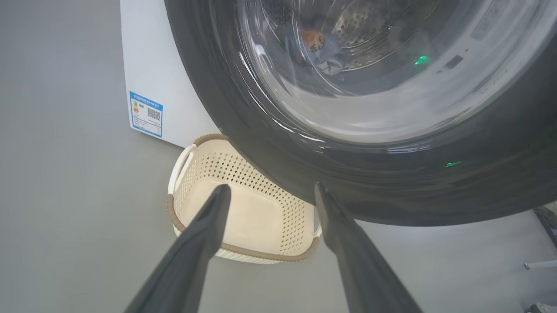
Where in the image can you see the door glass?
(317, 48)

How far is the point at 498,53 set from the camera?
0.967 feet

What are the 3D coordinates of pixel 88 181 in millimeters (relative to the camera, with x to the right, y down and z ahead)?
(-375, 59, 407)

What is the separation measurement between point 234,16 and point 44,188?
45.3cm

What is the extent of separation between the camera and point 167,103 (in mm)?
420

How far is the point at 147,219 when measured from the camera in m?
0.415

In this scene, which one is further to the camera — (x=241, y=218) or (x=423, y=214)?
(x=241, y=218)

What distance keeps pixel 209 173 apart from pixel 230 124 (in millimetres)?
235

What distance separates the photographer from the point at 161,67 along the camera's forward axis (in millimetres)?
363

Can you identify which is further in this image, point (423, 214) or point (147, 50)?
point (147, 50)

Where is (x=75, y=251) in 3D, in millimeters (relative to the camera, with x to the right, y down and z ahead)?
(-338, 166, 337)

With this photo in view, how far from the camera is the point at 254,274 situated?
0.441 meters

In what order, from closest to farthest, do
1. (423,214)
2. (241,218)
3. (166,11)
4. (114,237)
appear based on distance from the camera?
(423,214), (166,11), (114,237), (241,218)

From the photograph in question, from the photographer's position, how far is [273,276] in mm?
453

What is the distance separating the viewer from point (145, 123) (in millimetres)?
470

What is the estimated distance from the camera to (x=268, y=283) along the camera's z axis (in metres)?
0.441

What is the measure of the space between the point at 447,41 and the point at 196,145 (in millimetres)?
445

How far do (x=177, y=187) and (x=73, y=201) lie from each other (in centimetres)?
21.1
